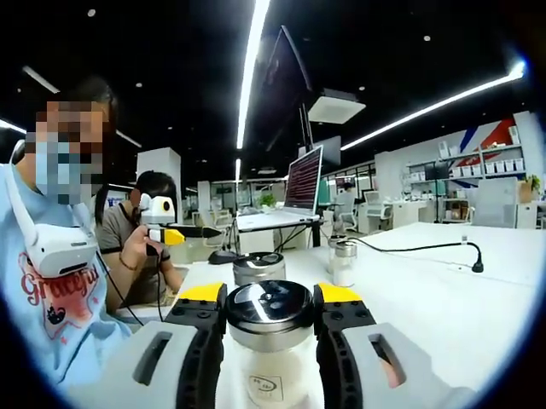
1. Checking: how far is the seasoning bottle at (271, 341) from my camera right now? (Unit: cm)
I'd estimate 7.1 centimetres.
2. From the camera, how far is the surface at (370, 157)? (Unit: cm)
Maybe 496.7 centimetres.
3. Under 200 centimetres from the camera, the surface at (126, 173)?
No.
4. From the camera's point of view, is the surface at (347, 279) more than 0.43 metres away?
No.
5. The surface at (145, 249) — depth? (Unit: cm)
Looks like 33.2 centimetres.
